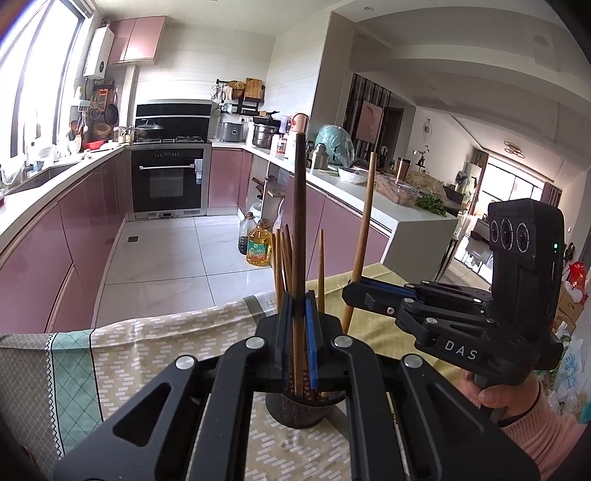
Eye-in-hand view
Q: Say the depth of the spot at pixel (354, 111). (Unit: metres)
A: 3.12 m
Q: Say the depth of the spot at pixel (138, 141). (Unit: metres)
A: 1.71 m
Q: Say the depth of the spot at pixel (427, 396). (Unit: metres)
A: 0.05 m
